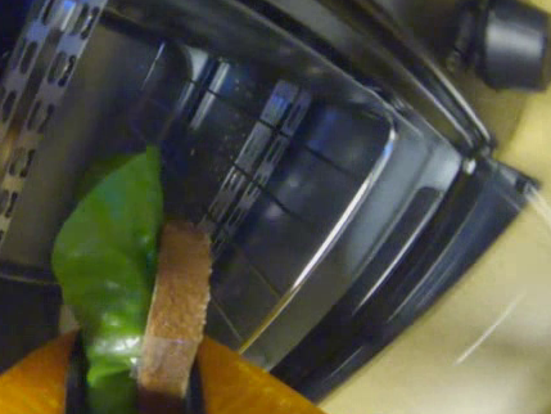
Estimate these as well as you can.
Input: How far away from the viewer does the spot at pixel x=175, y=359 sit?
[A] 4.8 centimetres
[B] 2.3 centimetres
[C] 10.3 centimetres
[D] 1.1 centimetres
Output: C
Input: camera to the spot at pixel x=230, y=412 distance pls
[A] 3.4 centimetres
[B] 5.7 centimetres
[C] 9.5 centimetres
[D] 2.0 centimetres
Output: C
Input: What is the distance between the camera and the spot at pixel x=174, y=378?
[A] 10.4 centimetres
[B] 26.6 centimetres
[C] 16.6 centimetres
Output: A
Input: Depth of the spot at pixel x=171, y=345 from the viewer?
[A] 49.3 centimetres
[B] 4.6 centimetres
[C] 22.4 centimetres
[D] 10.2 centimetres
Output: D
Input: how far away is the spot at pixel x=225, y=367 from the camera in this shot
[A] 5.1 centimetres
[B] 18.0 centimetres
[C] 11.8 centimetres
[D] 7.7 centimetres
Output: C
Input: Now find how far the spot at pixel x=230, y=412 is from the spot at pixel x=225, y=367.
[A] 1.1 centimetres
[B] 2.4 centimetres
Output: B
